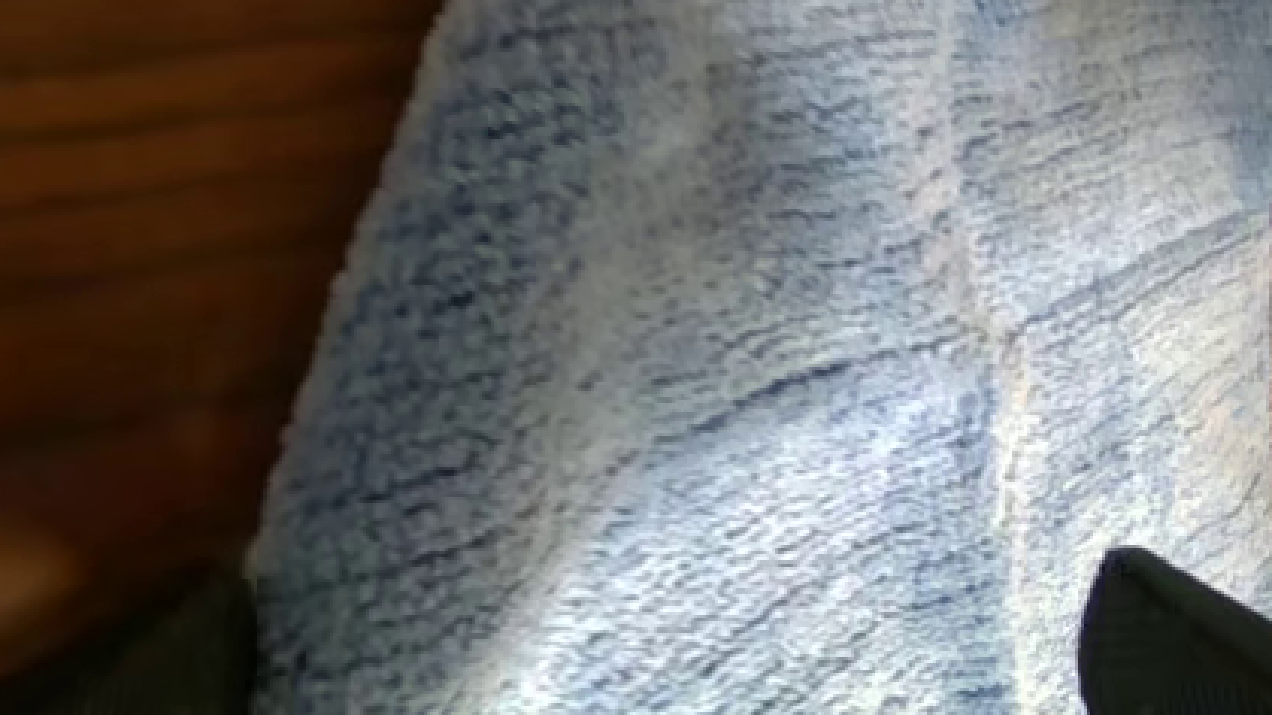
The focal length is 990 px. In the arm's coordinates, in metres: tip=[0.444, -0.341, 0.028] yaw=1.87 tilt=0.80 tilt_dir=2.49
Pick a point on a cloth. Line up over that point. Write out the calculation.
Cloth: pixel (676, 692)
Going straight down, the gripper lands at: (509, 538)
Gap right in the picture ≈ 0.031 m
Gap up in the picture ≈ -0.029 m
Picture right, in the arm's axes = (cos(yaw), sin(yaw)) = (cos(1.87), sin(1.87)) = (-0.295, 0.956)
Picture up, in the arm's axes = (-sin(yaw), cos(yaw)) = (-0.956, -0.295)
Move = gap right × picture right + gap up × picture up = 0.031 × (-0.295, 0.956) + (-0.029) × (-0.956, -0.295) = (0.019, 0.038) m
Target = tip + move = (0.444, -0.341) + (0.019, 0.038) = (0.463, -0.303) m
Distance to move = √(0.019² + 0.038²) = 0.042 m
Lined up before moving (within 0.02 m)? 0.042 ≥ 0.02, so no
